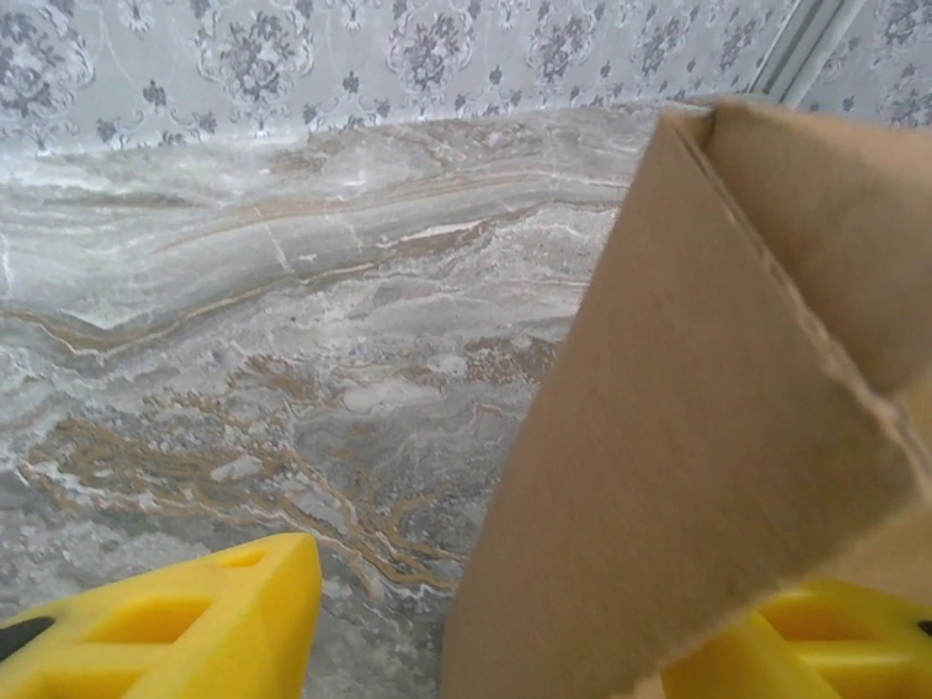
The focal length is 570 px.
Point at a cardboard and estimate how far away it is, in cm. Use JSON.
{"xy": [720, 447], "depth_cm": 5.6}
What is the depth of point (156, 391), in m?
0.209
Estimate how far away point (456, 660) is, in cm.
14.9
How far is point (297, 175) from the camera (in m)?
0.315
